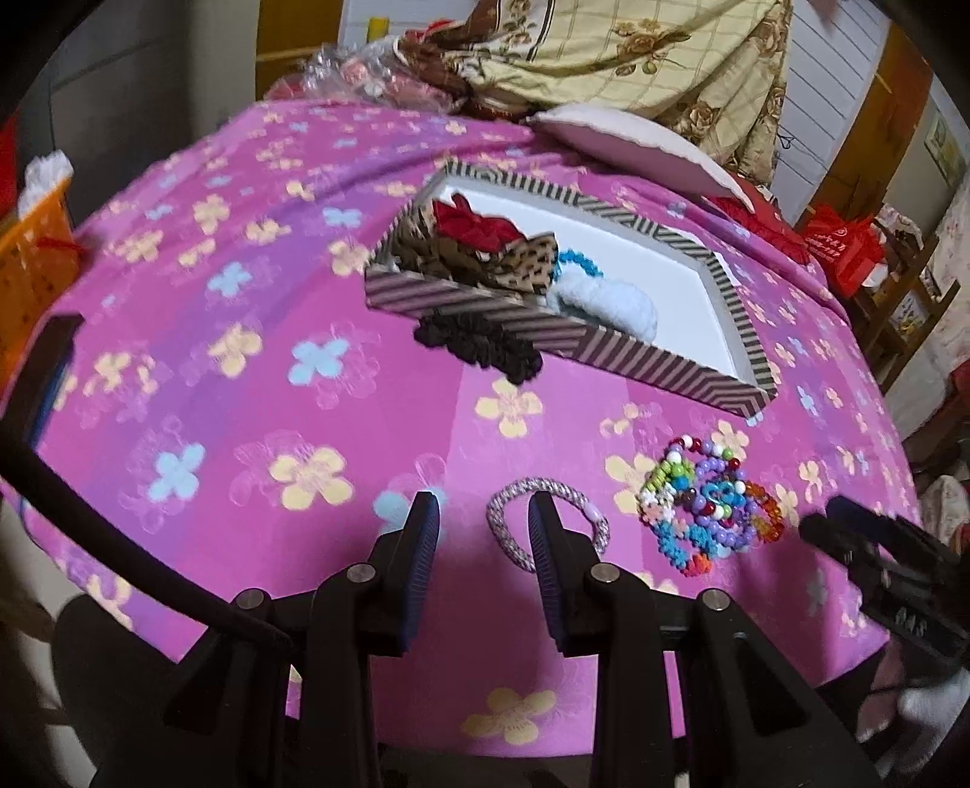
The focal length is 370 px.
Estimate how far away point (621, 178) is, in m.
0.505
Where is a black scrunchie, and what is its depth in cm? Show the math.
Pixel: (470, 337)
Edges: (422, 317), (541, 369)
Span in the image = sqrt((541 - 422)^2 + (369 - 317)^2) = 130 px
True span ≈ 8.2 cm
Depth = focal length * true span / span in the image = 370 * 8.2 / 130 = 23.3 cm
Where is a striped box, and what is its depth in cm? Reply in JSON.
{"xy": [409, 294], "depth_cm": 22.6}
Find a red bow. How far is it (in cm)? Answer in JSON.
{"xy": [486, 233], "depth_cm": 25.4}
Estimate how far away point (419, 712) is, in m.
0.122
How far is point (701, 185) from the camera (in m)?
0.498
